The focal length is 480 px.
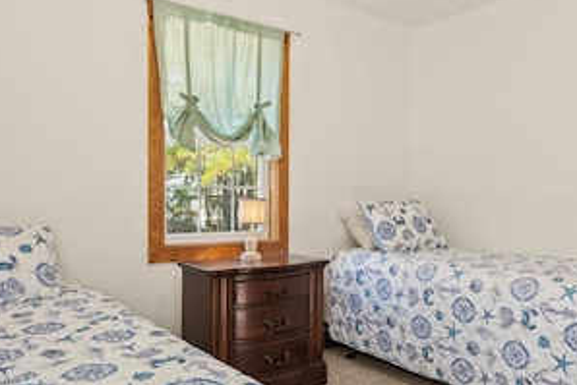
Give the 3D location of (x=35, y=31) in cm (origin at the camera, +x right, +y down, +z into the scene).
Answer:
(-128, -81, 249)

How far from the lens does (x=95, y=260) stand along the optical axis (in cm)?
262

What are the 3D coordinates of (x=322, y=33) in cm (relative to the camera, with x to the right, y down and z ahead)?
(25, -116, 361)

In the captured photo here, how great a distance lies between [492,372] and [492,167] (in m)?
1.65

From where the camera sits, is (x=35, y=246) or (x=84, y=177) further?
(x=84, y=177)

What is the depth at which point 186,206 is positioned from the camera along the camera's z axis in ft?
9.92

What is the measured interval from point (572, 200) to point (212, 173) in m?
2.32

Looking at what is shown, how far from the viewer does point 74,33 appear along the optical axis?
2593mm

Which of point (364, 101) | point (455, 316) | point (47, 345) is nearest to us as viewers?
point (47, 345)

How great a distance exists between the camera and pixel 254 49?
3214 millimetres

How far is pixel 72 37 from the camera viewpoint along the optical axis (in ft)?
8.49

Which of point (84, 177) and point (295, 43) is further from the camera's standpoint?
point (295, 43)

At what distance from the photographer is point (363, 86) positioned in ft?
12.6

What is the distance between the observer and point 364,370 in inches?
119

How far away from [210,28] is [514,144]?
222cm

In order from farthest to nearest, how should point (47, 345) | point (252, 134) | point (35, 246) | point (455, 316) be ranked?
point (252, 134)
point (455, 316)
point (35, 246)
point (47, 345)

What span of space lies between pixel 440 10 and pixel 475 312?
7.86 feet

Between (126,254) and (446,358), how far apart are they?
1.87 metres

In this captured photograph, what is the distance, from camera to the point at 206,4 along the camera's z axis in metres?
3.04

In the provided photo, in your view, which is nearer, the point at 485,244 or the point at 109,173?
the point at 109,173

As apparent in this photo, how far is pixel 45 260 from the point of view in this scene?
2055 mm

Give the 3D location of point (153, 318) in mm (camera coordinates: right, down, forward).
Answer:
(-783, 741, 2781)

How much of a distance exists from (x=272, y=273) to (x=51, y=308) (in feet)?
3.77
